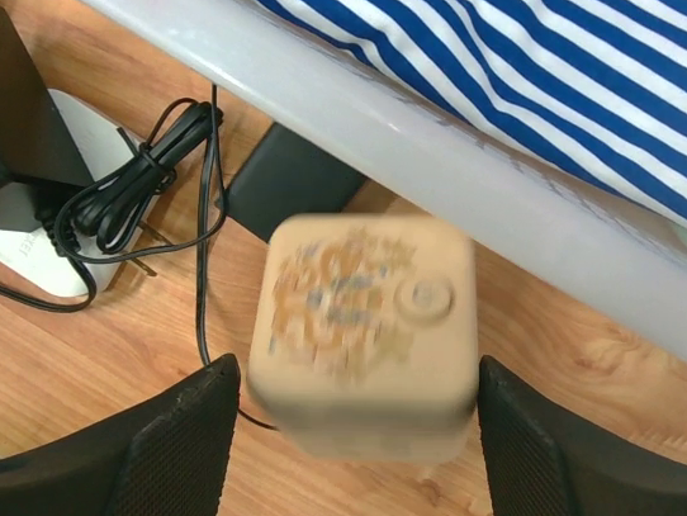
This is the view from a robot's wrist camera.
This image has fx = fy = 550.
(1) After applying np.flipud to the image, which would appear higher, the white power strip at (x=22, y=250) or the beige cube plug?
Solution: The beige cube plug
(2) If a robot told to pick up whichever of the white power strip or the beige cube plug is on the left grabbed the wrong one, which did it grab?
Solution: The beige cube plug
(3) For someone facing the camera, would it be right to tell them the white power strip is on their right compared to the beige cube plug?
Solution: Yes
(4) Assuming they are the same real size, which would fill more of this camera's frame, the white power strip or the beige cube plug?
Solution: The beige cube plug
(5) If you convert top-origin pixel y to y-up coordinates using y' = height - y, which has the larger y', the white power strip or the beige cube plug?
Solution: The white power strip
